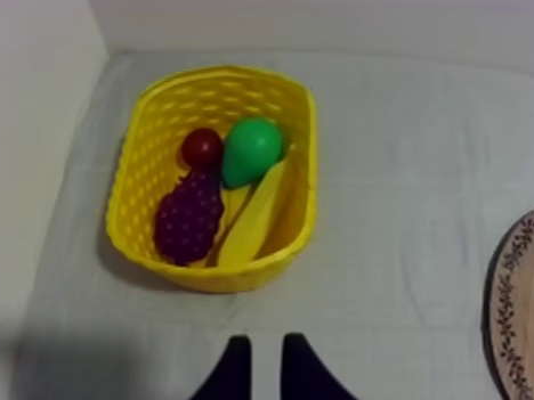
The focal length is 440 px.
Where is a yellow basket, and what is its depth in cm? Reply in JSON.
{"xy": [203, 97], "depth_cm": 47.3}
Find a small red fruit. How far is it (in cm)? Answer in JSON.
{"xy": [203, 145], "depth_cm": 48.5}
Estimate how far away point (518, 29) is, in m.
0.493
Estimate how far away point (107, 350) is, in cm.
44.3
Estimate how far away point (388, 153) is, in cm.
51.6
